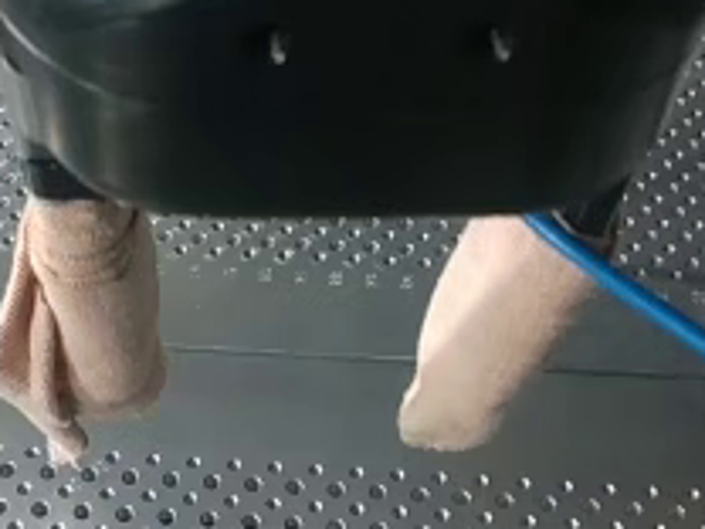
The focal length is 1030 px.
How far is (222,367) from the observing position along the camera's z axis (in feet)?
1.765

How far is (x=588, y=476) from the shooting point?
51.7cm

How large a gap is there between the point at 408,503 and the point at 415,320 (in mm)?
114

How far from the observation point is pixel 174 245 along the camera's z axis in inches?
23.32

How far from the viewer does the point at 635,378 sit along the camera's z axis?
0.561m

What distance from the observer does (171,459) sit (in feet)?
1.632

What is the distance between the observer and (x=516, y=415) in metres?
0.537

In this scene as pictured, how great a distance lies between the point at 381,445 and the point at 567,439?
0.309ft

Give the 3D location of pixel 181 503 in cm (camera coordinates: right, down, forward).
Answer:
(-8.1, 11.4, 48.2)

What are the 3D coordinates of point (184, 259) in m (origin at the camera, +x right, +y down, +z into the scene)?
(-0.096, -0.003, 0.585)

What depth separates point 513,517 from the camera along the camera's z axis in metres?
0.498

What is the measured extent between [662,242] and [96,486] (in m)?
0.355

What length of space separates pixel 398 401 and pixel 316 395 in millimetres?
42

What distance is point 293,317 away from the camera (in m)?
0.565

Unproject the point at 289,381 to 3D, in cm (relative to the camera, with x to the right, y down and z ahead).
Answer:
(-3.3, 6.1, 53.6)

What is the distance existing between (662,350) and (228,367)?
233mm

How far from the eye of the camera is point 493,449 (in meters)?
0.521

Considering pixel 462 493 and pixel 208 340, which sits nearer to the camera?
pixel 462 493

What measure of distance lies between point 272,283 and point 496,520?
180mm
